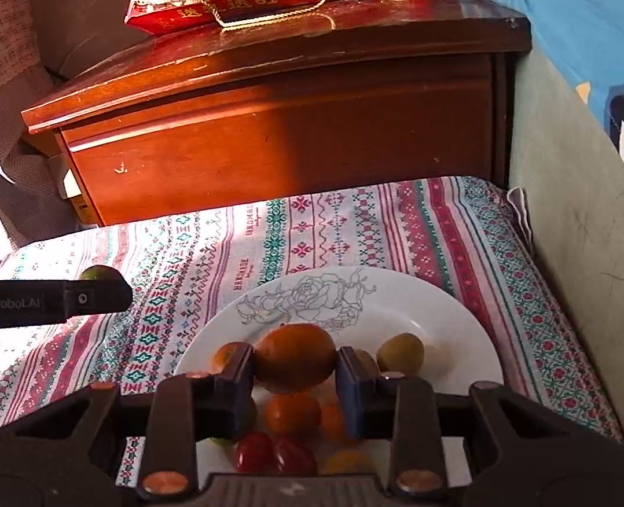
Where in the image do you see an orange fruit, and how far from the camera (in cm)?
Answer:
x=295, y=355, 13.2 cm
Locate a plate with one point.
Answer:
x=443, y=323
